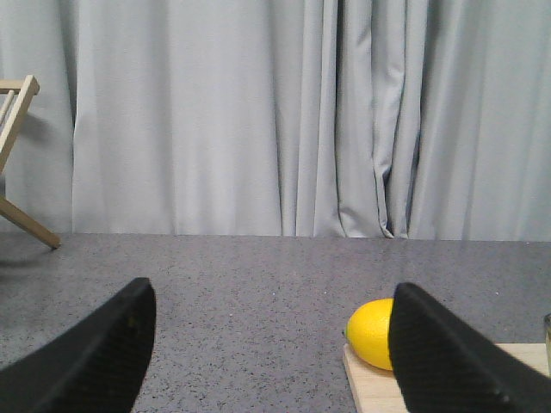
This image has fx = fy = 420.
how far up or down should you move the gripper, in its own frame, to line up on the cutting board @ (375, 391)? Down 24.3 cm.
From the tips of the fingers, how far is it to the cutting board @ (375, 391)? Approximately 33.4 cm.
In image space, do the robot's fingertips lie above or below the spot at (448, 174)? Below.
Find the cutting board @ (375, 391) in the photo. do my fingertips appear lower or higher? Higher.
